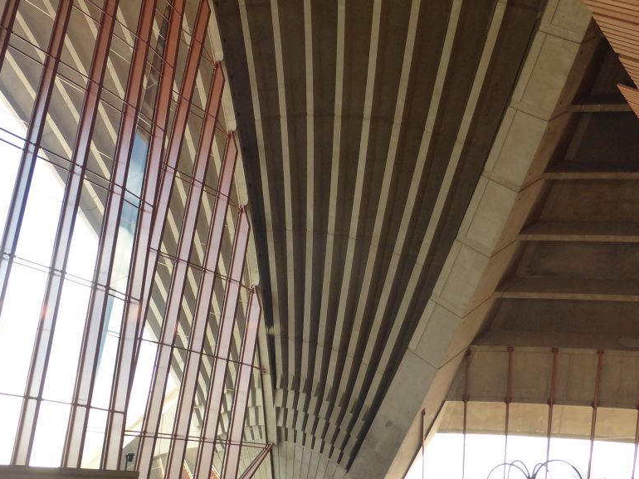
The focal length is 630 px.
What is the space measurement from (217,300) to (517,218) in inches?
425

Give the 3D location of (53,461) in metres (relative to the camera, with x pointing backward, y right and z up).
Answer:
(-14.18, -5.91, -4.95)

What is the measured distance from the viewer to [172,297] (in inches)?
739

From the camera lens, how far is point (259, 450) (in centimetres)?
2072

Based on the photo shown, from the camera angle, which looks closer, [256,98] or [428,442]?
[256,98]

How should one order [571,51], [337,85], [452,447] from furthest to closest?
1. [452,447]
2. [337,85]
3. [571,51]

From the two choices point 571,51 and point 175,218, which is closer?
point 571,51

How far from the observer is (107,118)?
18.7 m

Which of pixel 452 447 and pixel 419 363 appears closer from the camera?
pixel 419 363

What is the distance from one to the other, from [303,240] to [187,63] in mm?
6111

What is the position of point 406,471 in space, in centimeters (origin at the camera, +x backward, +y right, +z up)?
(-2098, 291, -780)

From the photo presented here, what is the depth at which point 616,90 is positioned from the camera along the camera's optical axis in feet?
52.1

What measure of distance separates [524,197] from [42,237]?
11258 mm

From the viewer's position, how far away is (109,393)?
1604cm

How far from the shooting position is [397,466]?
60.4ft

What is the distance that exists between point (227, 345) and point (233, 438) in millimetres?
3128

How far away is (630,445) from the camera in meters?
20.9

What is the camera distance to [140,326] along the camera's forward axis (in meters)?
17.0

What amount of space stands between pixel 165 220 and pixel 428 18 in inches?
350

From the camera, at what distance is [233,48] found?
1893 centimetres

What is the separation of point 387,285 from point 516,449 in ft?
31.3

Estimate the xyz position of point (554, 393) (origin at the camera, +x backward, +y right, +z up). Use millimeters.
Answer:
(-20982, 7941, -5182)

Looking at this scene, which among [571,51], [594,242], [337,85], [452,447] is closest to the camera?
[571,51]
